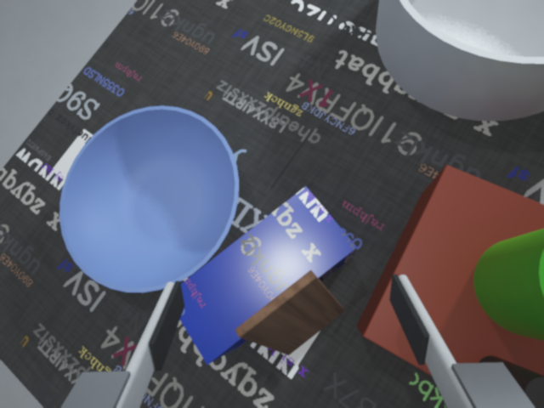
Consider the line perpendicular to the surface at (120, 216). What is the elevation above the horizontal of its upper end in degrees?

about 57°

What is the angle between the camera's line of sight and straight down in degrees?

about 17°

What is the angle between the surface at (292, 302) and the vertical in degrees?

about 19°

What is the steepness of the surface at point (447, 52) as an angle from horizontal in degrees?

about 90°

